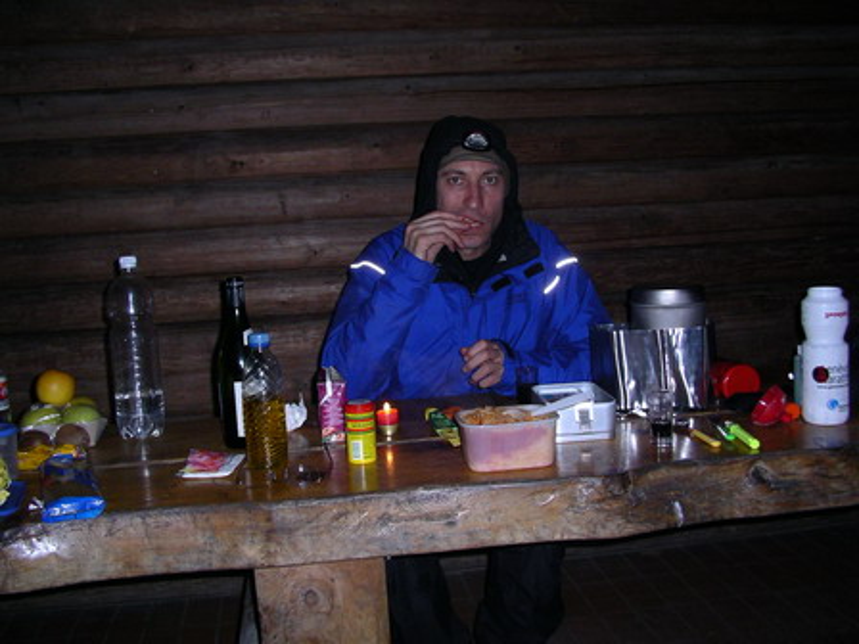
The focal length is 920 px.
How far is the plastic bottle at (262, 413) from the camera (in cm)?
135.2
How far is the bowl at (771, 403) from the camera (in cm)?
153.5
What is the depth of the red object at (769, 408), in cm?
153.5
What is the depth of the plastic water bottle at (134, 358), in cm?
165.7
